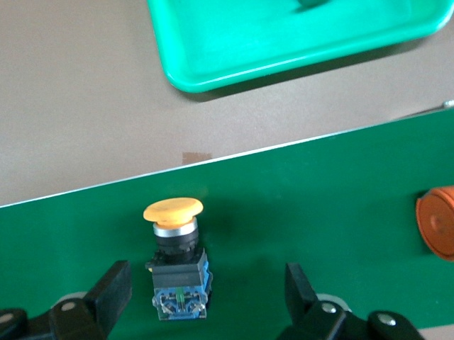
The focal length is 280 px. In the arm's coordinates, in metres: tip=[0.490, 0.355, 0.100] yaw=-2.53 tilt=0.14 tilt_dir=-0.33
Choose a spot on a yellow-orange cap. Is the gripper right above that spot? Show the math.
Yellow-orange cap: pixel (435, 205)
Going straight down, the gripper lands at: (217, 252)
Error right in the picture ≈ 0.142 m
Error up in the picture ≈ 0.036 m
Picture right, in the arm's axes = (cos(yaw), sin(yaw)) = (cos(-2.53), sin(-2.53)) = (-0.819, -0.574)
Picture up, in the arm's axes = (-sin(yaw), cos(yaw)) = (0.574, -0.819)
Move = error right × picture right + error up × picture up = 0.142 × (-0.819, -0.574) + 0.036 × (0.574, -0.819) = (-0.096, -0.111) m
Target = tip + move = (0.490, 0.355) + (-0.096, -0.111) = (0.394, 0.244) m
Length of the move = √((-0.096)² + (-0.111)²) = 0.147 m
Lined up (within 0.02 m)? 0.147 ≥ 0.02, so no
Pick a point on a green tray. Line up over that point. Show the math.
Green tray: pixel (216, 42)
Going straight down, the gripper lands at: (217, 252)
Error right in the picture ≈ -0.006 m
Error up in the picture ≈ 0.184 m
Picture right, in the arm's axes = (cos(yaw), sin(yaw)) = (cos(-2.53), sin(-2.53)) = (-0.819, -0.574)
Picture up, in the arm's axes = (-sin(yaw), cos(yaw)) = (0.574, -0.819)
Move = error right × picture right + error up × picture up = -0.006 × (-0.819, -0.574) + 0.184 × (0.574, -0.819) = (0.111, -0.147) m
Target = tip + move = (0.490, 0.355) + (0.111, -0.147) = (0.601, 0.208) m
Length of the move = √(0.111² + (-0.147)²) = 0.184 m
Lined up already (within 0.02 m)? 0.184 ≥ 0.02, so no
